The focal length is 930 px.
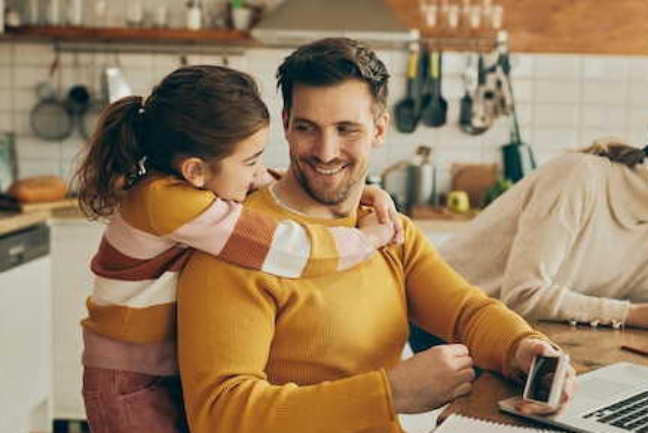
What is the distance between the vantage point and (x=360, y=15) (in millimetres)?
3816

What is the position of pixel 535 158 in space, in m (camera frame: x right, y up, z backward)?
(0.94, 0.26, -4.10)

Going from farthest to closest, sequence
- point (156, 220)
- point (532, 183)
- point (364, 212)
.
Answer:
point (532, 183), point (364, 212), point (156, 220)

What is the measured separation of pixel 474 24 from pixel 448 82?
0.91ft

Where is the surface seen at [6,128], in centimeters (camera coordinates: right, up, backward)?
(-141, 39, -424)

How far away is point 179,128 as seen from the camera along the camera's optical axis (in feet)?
4.81

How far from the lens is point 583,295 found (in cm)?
210

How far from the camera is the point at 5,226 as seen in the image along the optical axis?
10.8 ft

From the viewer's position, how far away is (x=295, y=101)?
158 cm

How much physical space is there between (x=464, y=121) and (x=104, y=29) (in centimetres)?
159

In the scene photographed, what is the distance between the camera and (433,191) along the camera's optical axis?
13.2 ft

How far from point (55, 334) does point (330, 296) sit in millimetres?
2474

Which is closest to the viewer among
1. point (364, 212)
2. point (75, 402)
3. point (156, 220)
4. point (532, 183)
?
point (156, 220)

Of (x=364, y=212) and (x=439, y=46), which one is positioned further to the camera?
(x=439, y=46)

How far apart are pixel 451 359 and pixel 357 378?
0.15 m

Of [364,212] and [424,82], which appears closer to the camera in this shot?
[364,212]

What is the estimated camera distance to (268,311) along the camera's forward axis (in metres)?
1.39

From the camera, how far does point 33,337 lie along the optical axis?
11.6ft

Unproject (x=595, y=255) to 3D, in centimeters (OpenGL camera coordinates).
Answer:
(64, -9, -216)

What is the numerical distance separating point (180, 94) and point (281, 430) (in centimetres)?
54

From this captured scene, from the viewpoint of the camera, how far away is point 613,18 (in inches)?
159

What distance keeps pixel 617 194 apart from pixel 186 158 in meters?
1.13

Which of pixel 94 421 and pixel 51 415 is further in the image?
pixel 51 415
